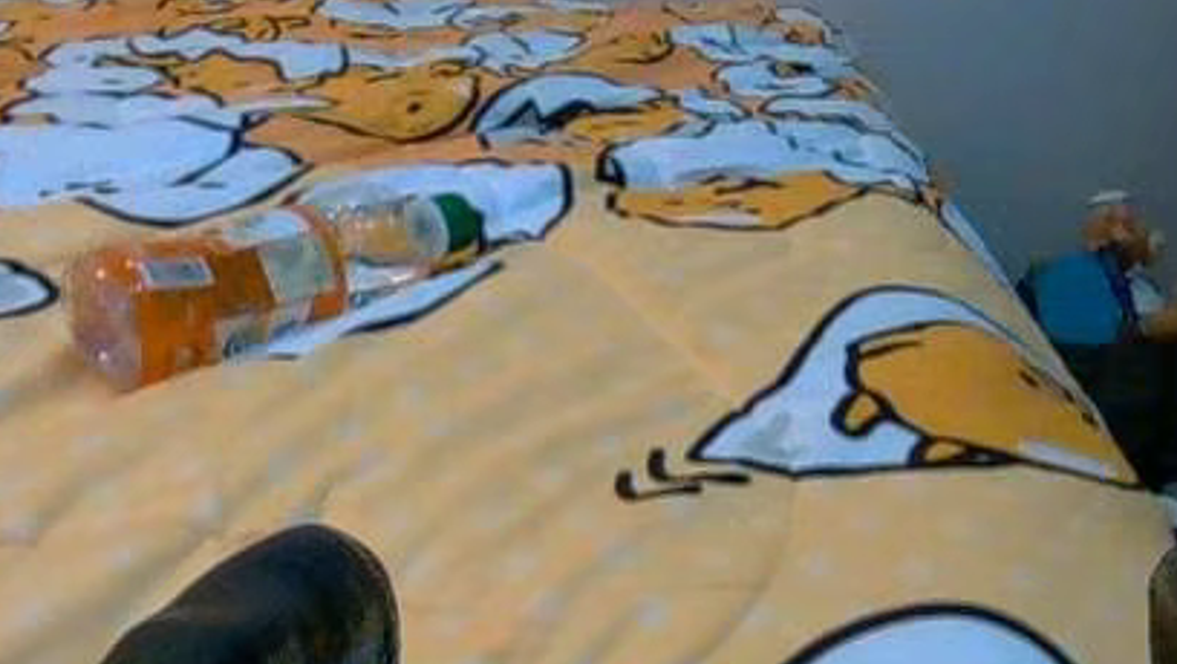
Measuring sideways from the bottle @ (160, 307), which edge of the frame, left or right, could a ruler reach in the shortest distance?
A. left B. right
A
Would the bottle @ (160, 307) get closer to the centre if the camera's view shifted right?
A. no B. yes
A
